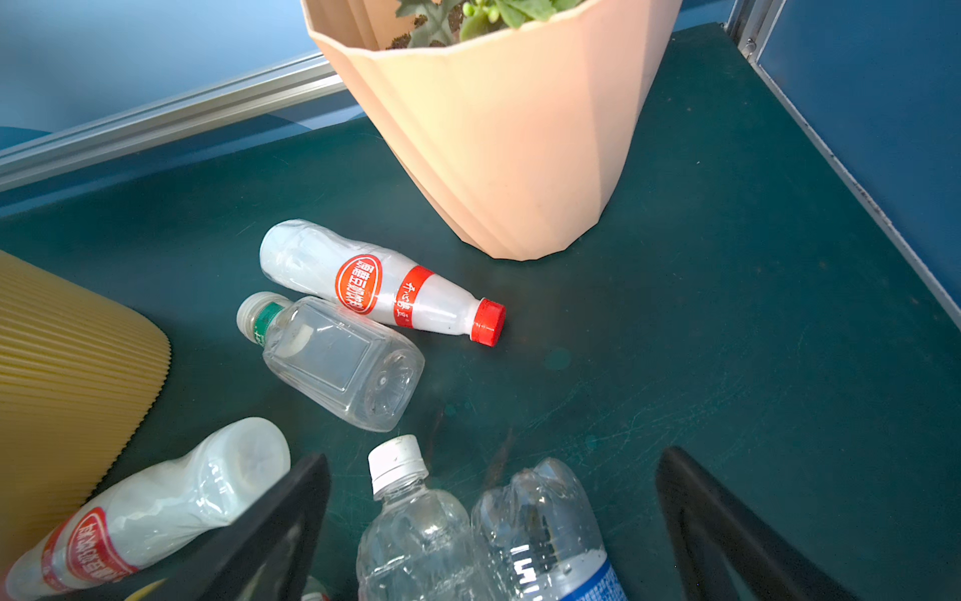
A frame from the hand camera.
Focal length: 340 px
Numbering the items starting from the image's left edge, which gets number 1, the blue-labelled bottle near (541, 541) or the red-labelled white bottle near (364, 280)? Answer: the red-labelled white bottle
For someone opposite the camera, to bring the red-labelled white bottle near (364, 280) closer to the blue-labelled bottle near (541, 541), should I say move it to your right or left? Answer: left
Would the blue-labelled bottle near (541, 541) need a longer hook than the red-labelled white bottle near (364, 280) to pull it in to the camera? Answer: no
